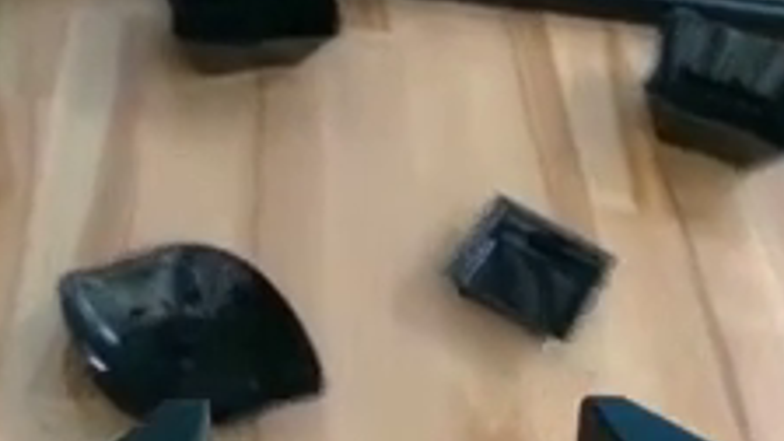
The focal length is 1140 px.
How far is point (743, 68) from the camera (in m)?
0.614
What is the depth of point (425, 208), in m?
0.541
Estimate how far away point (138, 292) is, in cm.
45.3
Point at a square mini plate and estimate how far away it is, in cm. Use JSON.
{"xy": [523, 267], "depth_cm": 50.9}
